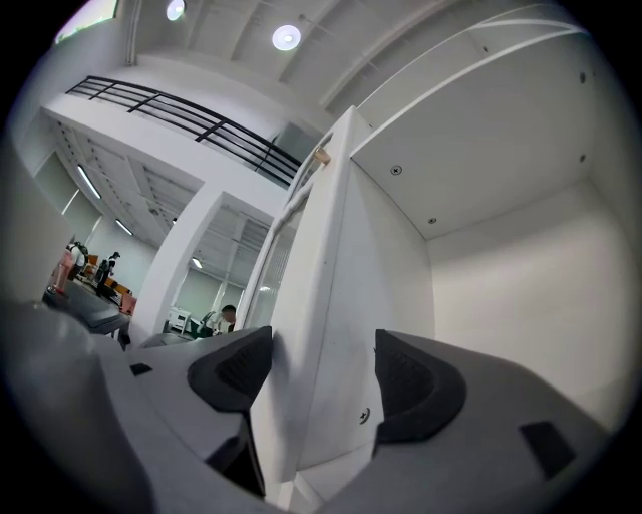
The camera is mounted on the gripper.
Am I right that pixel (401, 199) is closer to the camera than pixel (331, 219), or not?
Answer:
no
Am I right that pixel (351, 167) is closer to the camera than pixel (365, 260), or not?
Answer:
no
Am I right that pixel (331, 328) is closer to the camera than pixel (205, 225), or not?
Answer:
yes
